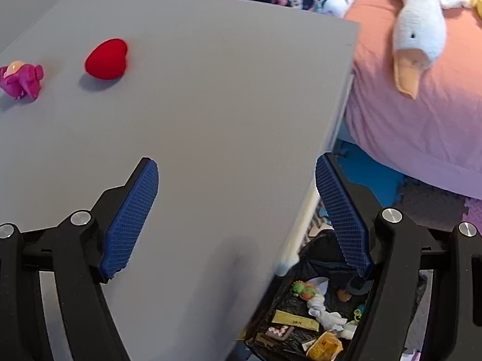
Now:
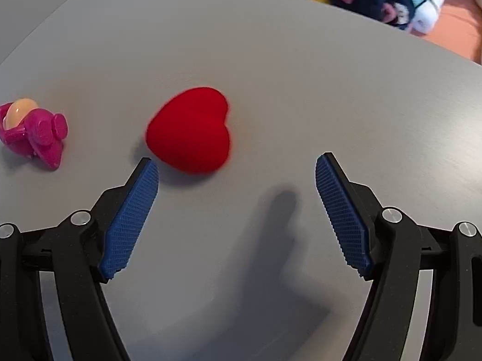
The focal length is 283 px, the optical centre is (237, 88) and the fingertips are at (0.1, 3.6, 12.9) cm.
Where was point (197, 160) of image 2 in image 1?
[108, 71]
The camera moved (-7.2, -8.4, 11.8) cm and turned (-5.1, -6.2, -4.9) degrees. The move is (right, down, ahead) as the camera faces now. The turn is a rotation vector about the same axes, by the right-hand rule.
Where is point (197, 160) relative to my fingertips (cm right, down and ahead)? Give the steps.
Match in image 1: (108, 71)
Lens distortion: large, but it has little effect on this depth
With the camera's turn undone = (108, 71) rotated by (5.1, 6.2, 4.9) degrees = (145, 37)
Parallax in y = 37 − 160 = -123 px
Pixels from centre = 37 − 88 = -51 px
Depth = (focal length × move down − pixels from centre × move ahead) / parallax = (283 × (-8.4) − (-51) × 11.8) / (-123) = (-2377.2 − (-601.8)) / (-123) = -1775.4 / (-123) = 14.4 cm
Right of the camera = (x − centre x) × depth / focal length = (197 − 237) × 14.4 / 283 = -2.0 cm
Down from the camera = (y − centre y) × depth / focal length = (160 − 88) × 14.4 / 283 = 3.7 cm
Offset = (right, down, depth) − fingertips = (-2.0, 3.7, 14.4) − (0.1, 3.6, 12.9) = (-2.1, 0.1, 1.5) cm
Would closing now pinch that exact spot? maybe
